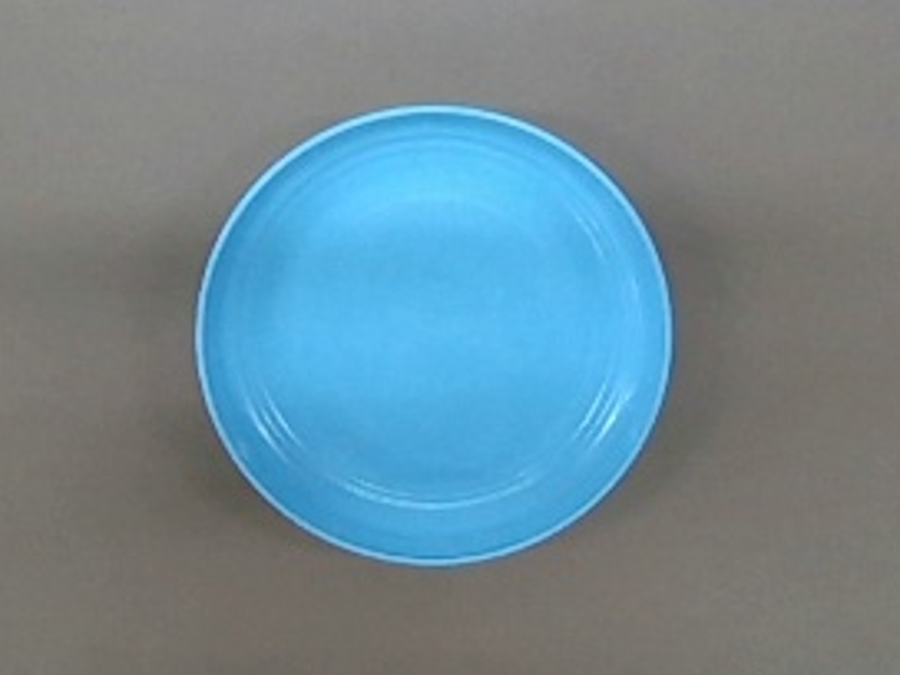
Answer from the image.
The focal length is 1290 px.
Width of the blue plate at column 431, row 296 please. about 196 mm
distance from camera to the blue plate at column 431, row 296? about 549 mm
